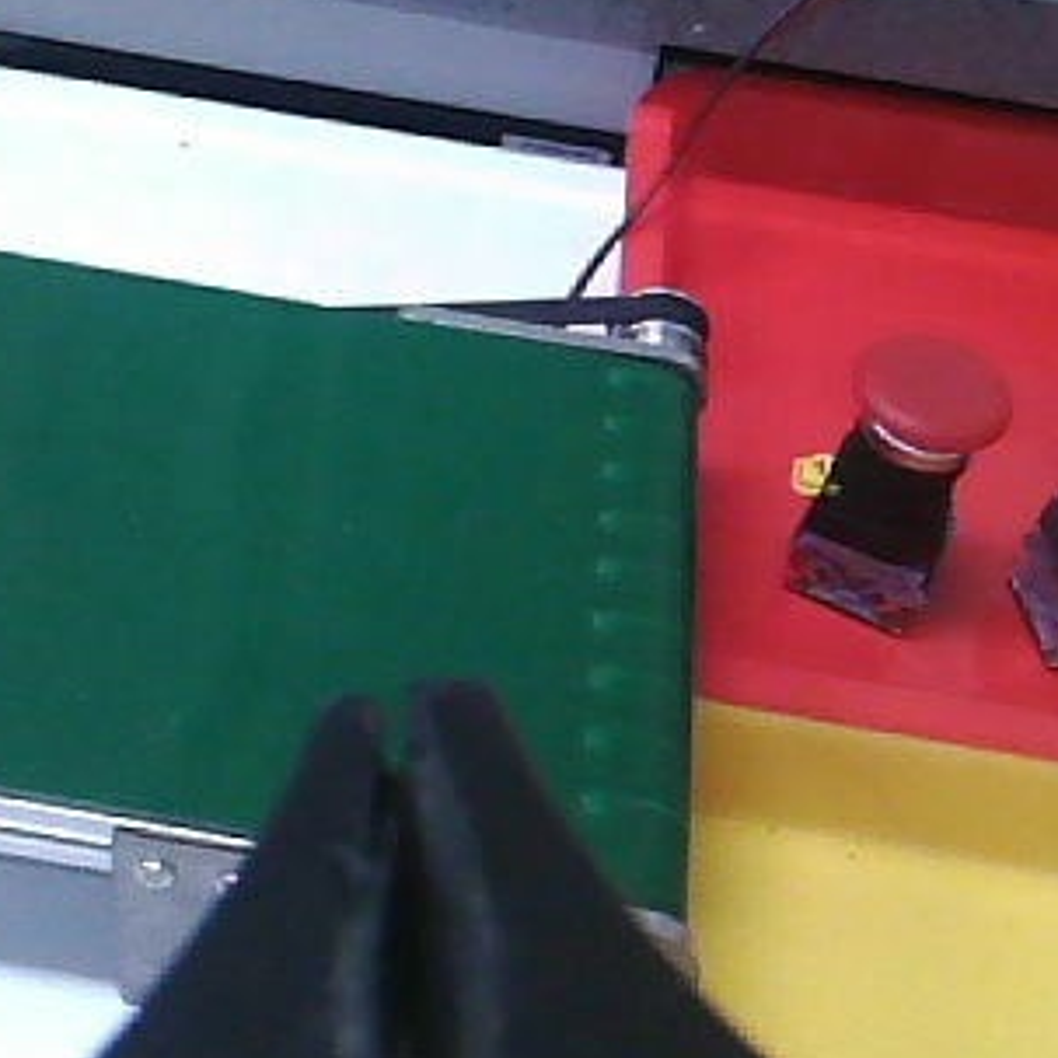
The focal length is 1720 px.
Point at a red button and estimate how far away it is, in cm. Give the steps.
Location: (930, 389)
Edges: (853, 379), (1011, 411)
Size in pixels = √((1011 − 853)² + (411 − 379)²) = 161 px
Actual size ≈ 3.7 cm
Distance from the camera = focal length × actual size / size in pixels = 1720 × 3.7 / 161 = 39.5 cm
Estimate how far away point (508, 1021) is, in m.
0.07
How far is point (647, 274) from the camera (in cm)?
51.5
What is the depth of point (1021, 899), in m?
0.41
